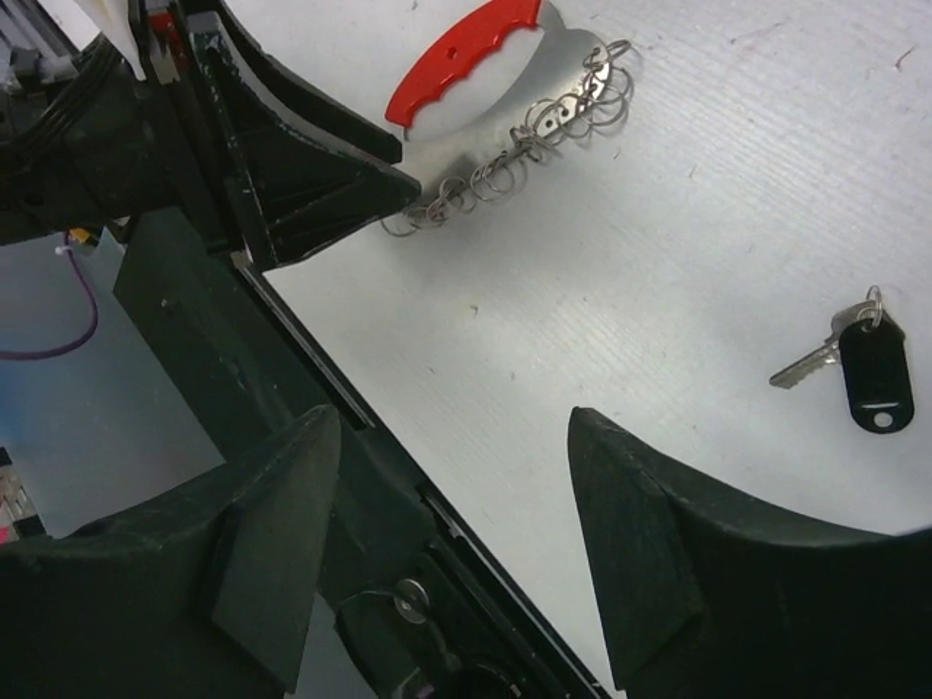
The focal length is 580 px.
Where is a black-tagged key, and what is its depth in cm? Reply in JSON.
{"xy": [871, 350], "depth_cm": 23.3}
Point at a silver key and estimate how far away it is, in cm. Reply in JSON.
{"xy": [820, 357], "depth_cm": 24.6}
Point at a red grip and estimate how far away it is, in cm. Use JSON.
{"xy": [481, 32], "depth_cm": 32.0}
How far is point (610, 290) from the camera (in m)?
0.295
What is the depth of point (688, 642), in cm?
7.4
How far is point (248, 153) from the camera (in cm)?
22.0
